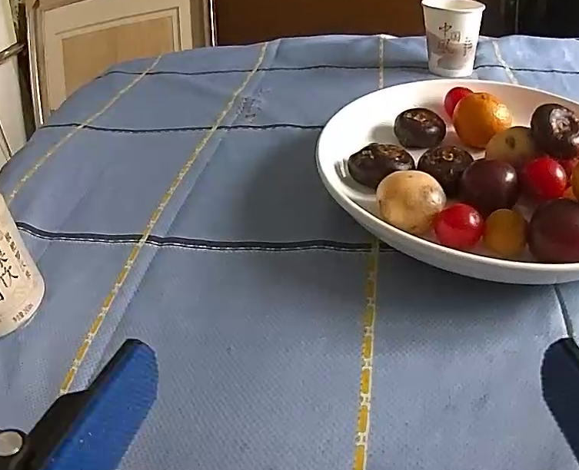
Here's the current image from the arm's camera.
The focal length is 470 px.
blue checked tablecloth pixel - <239, 292>
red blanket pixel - Not in the image.
pixel of the paper cup - <453, 36>
distant one of point <28, 213>, point <480, 286> - Point <28, 213>.
